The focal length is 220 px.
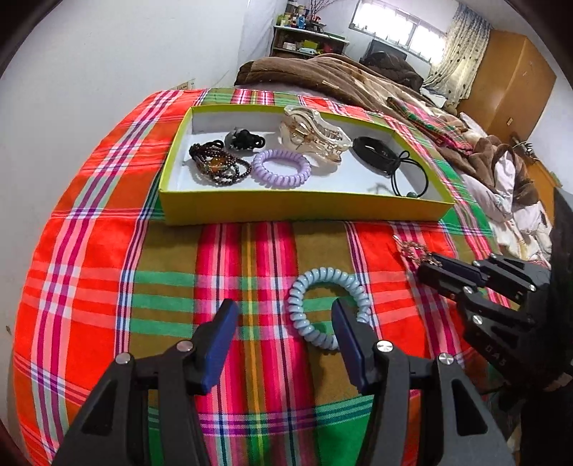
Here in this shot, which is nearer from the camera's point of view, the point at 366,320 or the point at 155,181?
the point at 366,320

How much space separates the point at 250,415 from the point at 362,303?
96 millimetres

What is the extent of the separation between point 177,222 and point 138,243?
33 millimetres

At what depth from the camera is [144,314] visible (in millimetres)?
109

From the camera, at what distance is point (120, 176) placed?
16.1cm

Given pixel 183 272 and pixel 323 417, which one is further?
pixel 183 272

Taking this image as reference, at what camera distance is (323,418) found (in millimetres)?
95

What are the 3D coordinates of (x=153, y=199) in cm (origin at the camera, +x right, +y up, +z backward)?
(-10.6, 3.8, -15.4)

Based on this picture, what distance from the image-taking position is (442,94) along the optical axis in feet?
4.978

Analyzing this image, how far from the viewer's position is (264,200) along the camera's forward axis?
13.9 centimetres

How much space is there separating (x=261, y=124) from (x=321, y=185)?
112 millimetres

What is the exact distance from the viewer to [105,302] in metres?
0.104

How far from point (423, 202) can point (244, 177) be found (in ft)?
0.531

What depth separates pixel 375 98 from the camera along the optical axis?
546 millimetres

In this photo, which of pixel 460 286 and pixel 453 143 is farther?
pixel 453 143

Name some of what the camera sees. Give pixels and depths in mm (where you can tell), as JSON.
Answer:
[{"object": "blue spiral hair tie", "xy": [311, 305]}, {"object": "plaid cloth", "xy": [107, 286], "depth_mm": 109}, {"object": "window", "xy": [398, 28]}, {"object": "tray", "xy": [304, 206], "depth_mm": 150}]

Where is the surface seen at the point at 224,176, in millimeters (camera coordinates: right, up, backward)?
(-48, 57, -171)

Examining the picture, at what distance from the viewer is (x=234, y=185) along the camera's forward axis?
0.570 ft
